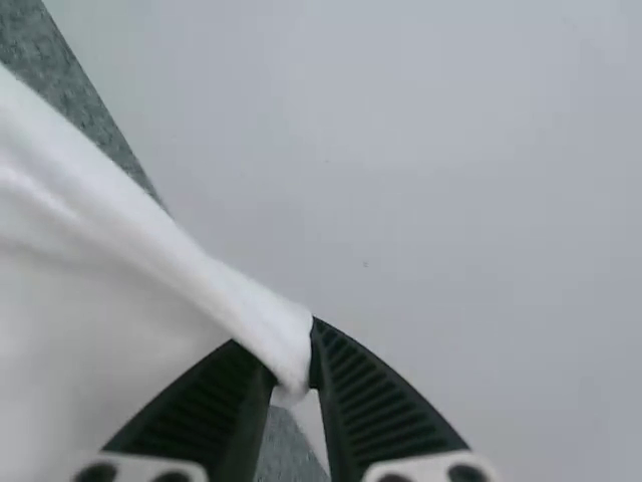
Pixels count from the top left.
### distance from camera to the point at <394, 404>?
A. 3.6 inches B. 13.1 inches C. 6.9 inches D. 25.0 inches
A. 3.6 inches

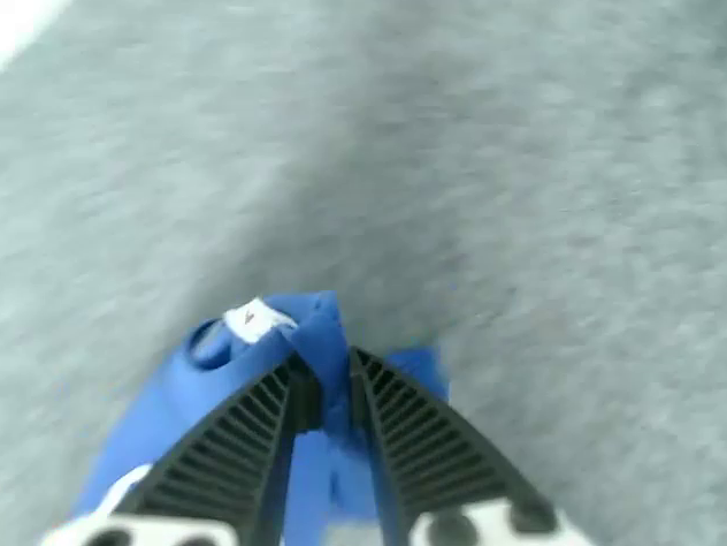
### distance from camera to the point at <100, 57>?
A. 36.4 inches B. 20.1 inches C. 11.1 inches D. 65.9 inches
C. 11.1 inches

